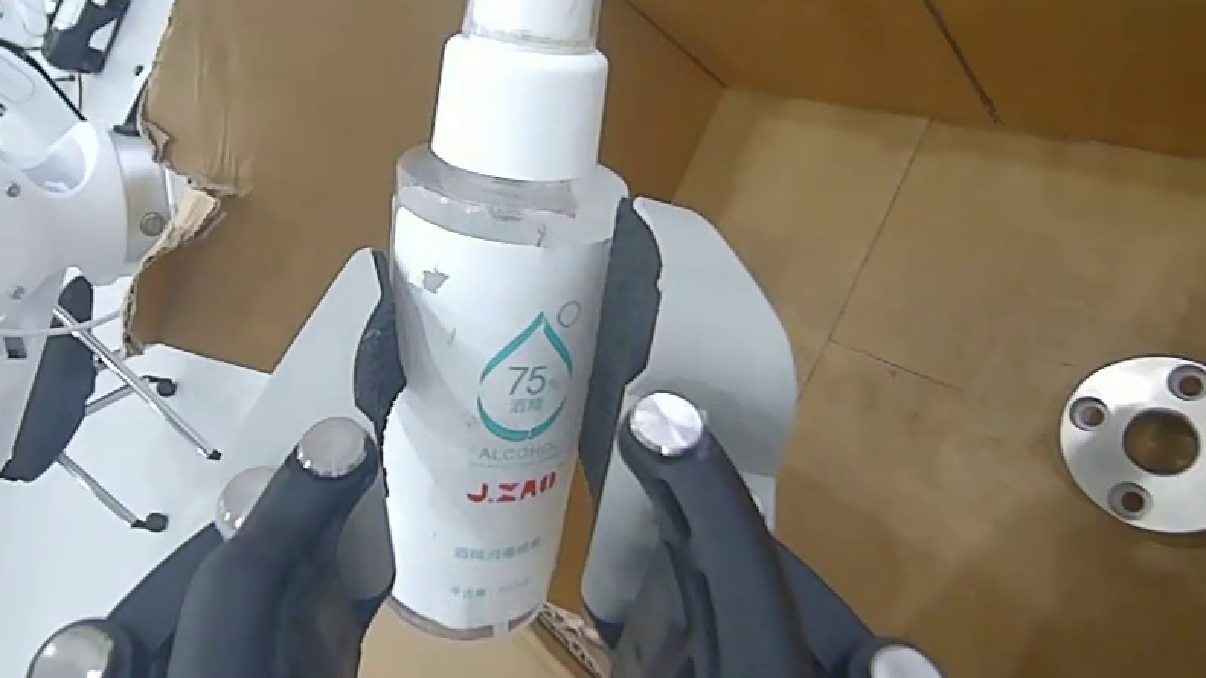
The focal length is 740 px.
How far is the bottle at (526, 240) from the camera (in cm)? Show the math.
True size ≈ 3.5 cm
Endpoints: (393, 216), (606, 255)
Size in pixels = √((606 − 393)² + (255 − 216)²) = 217 px
Distance = focal length × true size / size in pixels = 740 × 3.5 / 217 = 11.9 cm
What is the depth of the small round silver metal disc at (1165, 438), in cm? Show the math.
True size ≈ 5.8 cm
Endpoints: (1165, 355), (1165, 532)
Size in pixels = 532 − 355 = 177 px
Distance = focal length × true size / size in pixels = 740 × 5.8 / 177 = 24.2 cm
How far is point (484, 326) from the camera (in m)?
0.116
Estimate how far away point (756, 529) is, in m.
0.077
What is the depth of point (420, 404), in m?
0.126
